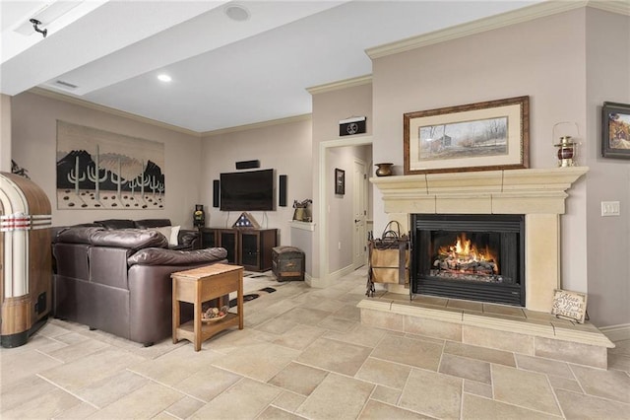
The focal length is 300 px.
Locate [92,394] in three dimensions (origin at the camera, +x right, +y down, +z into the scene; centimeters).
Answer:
(-133, 110, 178)

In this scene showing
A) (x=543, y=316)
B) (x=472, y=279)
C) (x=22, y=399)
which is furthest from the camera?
(x=472, y=279)

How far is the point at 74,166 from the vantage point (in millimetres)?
4676

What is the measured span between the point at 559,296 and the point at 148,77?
505 cm

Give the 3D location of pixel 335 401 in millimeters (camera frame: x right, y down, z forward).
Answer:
(116, 1102, 1723)

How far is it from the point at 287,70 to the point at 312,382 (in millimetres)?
3357

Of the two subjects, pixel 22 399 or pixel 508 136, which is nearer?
pixel 22 399

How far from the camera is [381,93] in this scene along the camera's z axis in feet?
10.7

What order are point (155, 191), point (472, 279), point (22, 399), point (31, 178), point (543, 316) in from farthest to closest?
point (155, 191) > point (31, 178) > point (472, 279) > point (543, 316) > point (22, 399)

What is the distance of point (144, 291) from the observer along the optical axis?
2.38 metres

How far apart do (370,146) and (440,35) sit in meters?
3.36

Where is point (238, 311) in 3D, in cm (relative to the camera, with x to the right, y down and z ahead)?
(-70, 92, 274)

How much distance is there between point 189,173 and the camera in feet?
21.7

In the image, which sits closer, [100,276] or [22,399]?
[22,399]

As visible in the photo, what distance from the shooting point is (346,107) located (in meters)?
4.10

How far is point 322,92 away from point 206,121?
2807mm

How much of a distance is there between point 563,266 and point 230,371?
280 centimetres

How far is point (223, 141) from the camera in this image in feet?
21.5

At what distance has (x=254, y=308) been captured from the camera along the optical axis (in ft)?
11.2

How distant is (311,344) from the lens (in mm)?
2463

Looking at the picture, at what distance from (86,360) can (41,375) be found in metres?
0.24

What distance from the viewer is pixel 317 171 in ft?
14.4

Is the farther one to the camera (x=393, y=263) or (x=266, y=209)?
(x=266, y=209)
